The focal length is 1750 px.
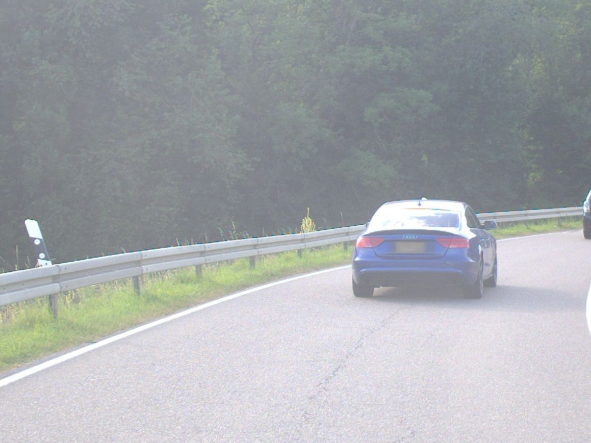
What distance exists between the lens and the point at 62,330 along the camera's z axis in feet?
58.8

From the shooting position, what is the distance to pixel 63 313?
19.1m

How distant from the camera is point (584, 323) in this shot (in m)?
20.1

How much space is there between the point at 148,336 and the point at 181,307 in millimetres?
3894

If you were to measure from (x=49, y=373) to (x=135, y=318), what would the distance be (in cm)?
536

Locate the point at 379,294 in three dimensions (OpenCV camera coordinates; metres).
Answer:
(1.15, 1.00, 23.95)

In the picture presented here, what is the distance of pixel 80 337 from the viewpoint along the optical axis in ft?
58.3

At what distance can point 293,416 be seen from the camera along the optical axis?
11890 mm

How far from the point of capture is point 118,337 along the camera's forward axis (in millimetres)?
18287

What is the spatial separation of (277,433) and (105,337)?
7370 millimetres

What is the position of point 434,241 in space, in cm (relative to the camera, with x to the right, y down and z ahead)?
(184, 26, 2313)

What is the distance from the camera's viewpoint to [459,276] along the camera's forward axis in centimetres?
2305

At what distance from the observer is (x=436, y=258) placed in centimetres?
2310

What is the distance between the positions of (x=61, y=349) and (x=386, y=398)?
4.71 metres

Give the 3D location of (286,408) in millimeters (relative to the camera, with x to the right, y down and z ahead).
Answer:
(-60, 1314, 12365)

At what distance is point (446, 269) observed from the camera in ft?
75.5
